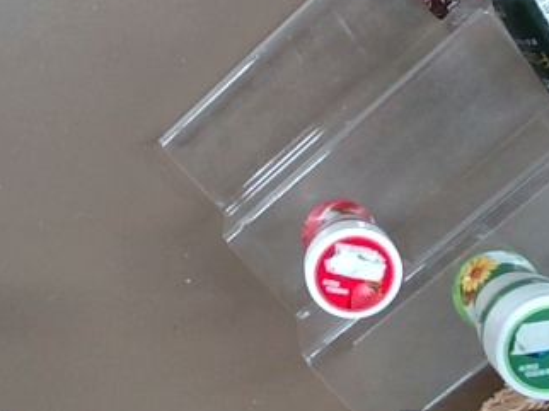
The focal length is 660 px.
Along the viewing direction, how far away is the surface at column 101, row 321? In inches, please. Approximately 22 inches.
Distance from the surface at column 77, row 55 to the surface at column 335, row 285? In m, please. Straight line: 0.29 metres.
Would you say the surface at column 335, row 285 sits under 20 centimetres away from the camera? No
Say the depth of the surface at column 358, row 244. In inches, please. That's 15 inches.
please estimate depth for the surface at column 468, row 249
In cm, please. About 40 centimetres from the camera.
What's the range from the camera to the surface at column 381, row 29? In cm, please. Looks like 51 centimetres.
